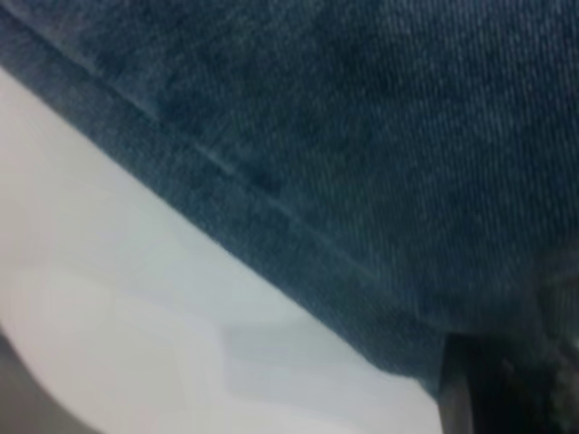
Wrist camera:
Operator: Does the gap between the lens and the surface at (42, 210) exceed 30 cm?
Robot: no
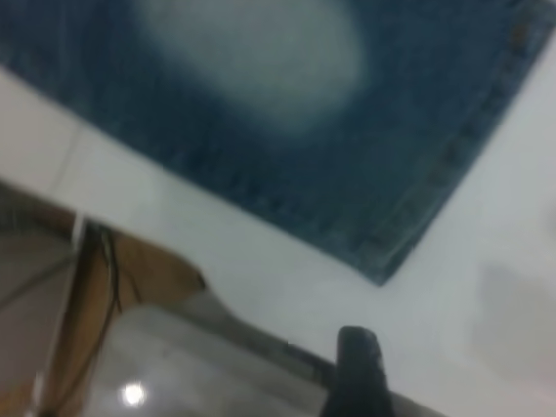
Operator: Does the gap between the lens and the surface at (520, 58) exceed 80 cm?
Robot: no
